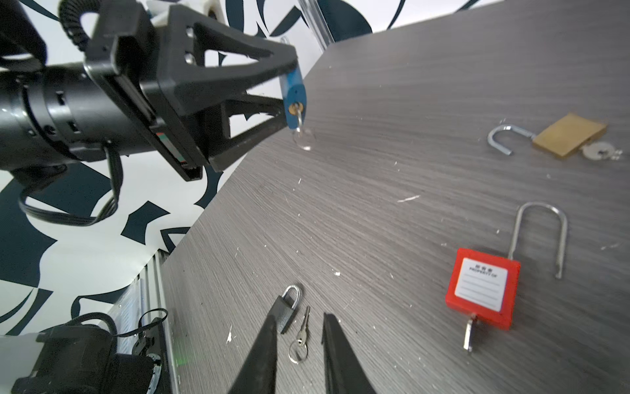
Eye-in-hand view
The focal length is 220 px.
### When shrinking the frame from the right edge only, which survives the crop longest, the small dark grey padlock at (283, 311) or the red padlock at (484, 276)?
The small dark grey padlock.

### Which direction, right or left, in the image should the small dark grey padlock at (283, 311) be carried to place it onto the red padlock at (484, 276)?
Right.

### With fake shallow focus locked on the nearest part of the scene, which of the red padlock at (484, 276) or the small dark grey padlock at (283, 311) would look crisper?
The red padlock.

